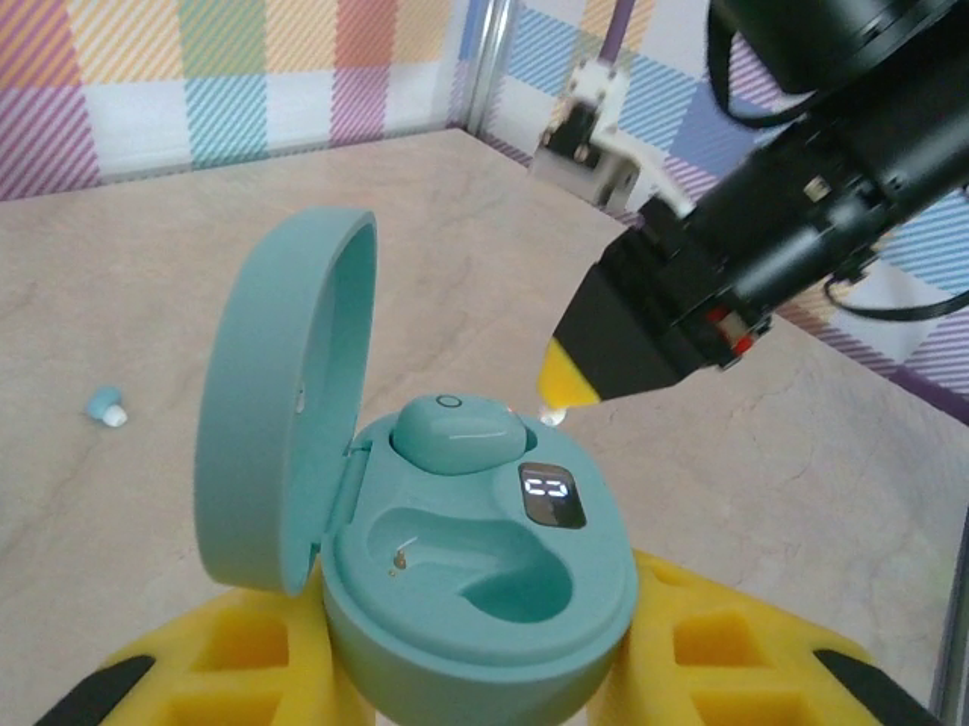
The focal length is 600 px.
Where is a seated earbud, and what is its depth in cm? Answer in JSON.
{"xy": [459, 434], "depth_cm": 8.8}
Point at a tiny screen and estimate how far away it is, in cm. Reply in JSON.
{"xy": [547, 490], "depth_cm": 8.5}
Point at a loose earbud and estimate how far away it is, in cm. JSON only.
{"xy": [105, 404], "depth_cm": 34.1}
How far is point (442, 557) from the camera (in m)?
0.076
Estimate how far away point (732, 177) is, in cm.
23.4
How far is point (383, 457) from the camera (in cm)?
8.9
